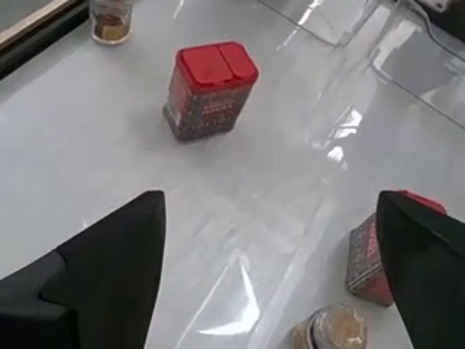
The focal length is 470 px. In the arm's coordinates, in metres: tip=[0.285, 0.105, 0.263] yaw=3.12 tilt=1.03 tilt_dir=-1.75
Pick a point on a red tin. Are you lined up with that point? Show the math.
Red tin: at (210, 90)
Spot straight below the gripper: below the picture
Offset right in the picture ≈ 0.017 m
Offset up in the picture ≈ 0.216 m
Picture right, in the arm's axes = (cos(yaw), sin(yaw)) = (cos(3.12), sin(3.12)) = (-1.000, 0.022)
Picture up, in the arm's axes = (-sin(yaw), cos(yaw)) = (-0.022, -1.000)
Move = offset right × picture right + offset up × picture up = 0.017 × (-1.000, 0.022) + 0.216 × (-0.022, -1.000) = (-0.022, -0.216) m
New position = tip + move = (0.285, 0.105) + (-0.022, -0.216) = (0.263, -0.111) m
Distance to move = √((-0.022)² + (-0.216)²) = 0.217 m
Lined up (within 0.02 m)? 0.217 ≥ 0.02, so no
